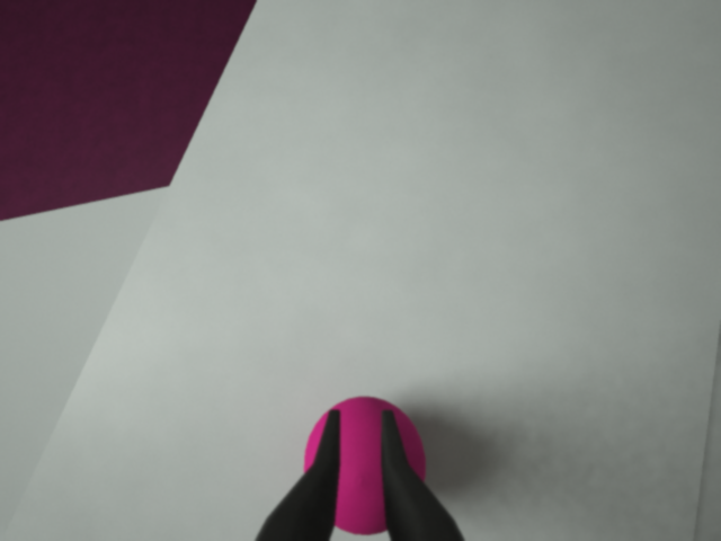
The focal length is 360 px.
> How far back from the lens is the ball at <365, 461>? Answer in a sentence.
It's 14.2 centimetres away.
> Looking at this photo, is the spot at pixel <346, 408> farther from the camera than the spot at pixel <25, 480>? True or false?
false
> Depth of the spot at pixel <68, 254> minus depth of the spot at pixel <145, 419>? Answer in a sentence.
The spot at pixel <68, 254> sits 3.3 centimetres further back.
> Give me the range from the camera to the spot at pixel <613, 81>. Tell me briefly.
23.2 centimetres.
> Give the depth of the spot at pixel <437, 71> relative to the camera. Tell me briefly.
Looks like 24.7 centimetres.
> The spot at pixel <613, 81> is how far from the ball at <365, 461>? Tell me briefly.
Approximately 27.1 centimetres.
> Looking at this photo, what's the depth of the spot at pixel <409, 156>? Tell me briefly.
Close to 23.4 centimetres.
